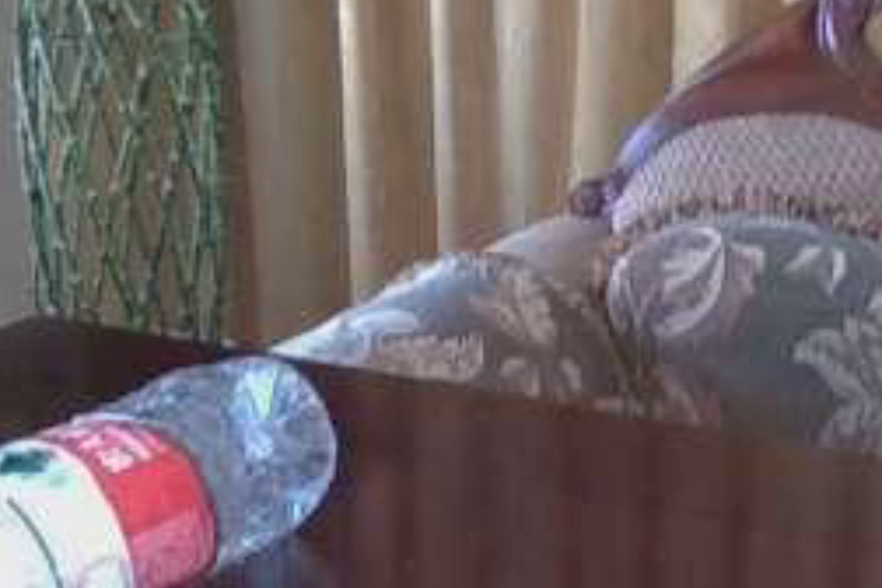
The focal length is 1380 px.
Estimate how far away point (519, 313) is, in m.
1.47
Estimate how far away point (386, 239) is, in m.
2.62
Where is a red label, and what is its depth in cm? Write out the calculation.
Pixel: (148, 477)
Edge pixels: (98, 421), (194, 579)
Apparent size = sqrt((194 - 98)^2 + (579 - 421)^2) = 185 px
True size: about 5.3 cm
Distance from the camera = focal length * true size / apparent size = 1380 * 5.3 / 185 = 39.5 cm
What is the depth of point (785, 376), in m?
1.40
